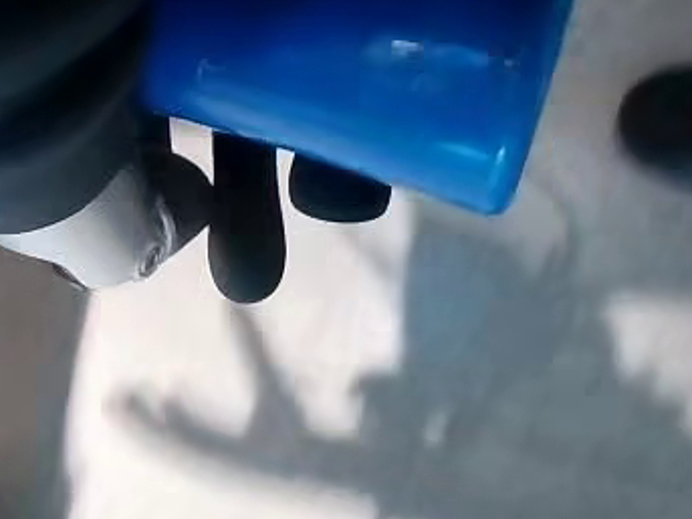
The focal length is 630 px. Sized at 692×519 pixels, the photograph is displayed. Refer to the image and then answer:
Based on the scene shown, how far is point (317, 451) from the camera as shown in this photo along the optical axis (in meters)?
0.446

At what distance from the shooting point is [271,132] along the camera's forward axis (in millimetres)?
91

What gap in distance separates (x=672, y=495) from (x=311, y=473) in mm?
223

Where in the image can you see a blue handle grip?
[354, 51]

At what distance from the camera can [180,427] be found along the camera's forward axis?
0.448m

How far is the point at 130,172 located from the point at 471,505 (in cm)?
40.8

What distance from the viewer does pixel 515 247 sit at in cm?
44.2

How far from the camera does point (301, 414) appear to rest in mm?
446

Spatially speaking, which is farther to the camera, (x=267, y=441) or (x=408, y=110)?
(x=267, y=441)

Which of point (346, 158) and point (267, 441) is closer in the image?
point (346, 158)

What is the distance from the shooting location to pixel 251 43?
0.085m

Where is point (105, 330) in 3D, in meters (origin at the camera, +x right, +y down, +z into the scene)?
(-0.175, 0.052, 0.449)

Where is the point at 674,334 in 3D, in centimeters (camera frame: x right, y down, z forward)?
(20.4, 4.6, 43.4)

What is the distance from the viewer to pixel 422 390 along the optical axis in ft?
1.455

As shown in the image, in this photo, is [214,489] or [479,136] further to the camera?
[214,489]

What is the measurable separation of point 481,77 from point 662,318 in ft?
1.324

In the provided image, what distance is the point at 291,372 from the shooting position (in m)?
0.447

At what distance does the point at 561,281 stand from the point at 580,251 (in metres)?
0.023
